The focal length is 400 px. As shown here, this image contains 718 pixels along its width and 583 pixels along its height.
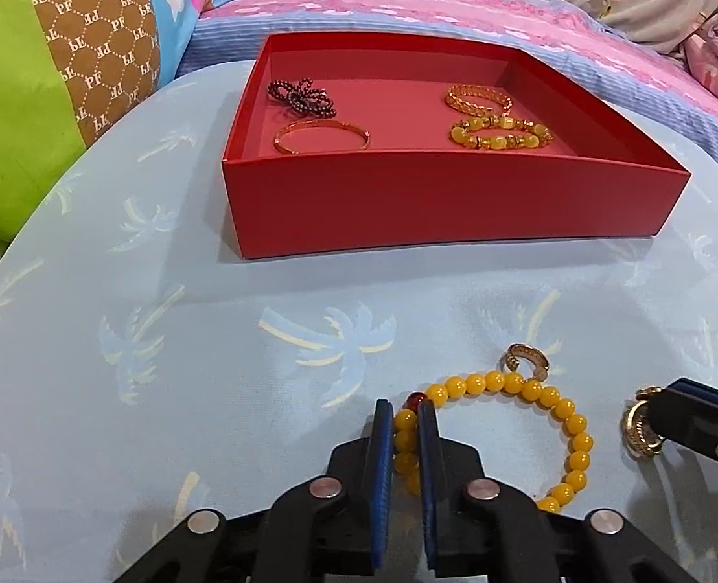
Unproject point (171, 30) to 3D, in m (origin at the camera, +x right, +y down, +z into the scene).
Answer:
(-0.217, -0.289, 0.338)

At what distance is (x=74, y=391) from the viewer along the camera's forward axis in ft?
0.407

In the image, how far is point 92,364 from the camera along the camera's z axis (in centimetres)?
13.3

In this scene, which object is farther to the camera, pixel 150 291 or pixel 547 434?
pixel 150 291

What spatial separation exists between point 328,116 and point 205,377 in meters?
0.212

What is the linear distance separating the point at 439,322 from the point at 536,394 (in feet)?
0.154

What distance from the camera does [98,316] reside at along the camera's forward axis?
148mm

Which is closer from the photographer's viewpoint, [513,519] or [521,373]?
[513,519]

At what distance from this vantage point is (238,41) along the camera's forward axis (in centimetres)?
41.2

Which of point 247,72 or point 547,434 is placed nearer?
point 547,434

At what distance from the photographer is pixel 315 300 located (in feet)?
0.520

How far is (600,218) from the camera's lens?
18.1 cm

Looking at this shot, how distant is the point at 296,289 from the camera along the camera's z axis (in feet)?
0.532

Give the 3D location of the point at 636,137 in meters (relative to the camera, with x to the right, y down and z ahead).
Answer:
(0.176, -0.104, 0.199)

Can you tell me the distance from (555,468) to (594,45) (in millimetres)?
822

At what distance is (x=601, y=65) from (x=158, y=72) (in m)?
0.578

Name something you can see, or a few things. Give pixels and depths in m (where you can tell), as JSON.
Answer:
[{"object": "gold chain", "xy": [479, 98]}, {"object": "gold ring", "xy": [531, 356]}, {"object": "yellow bead bracelet", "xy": [559, 412]}, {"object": "red box", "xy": [456, 197], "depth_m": 0.160}, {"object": "thin bangle", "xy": [321, 138]}]

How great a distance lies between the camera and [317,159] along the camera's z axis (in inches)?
5.40
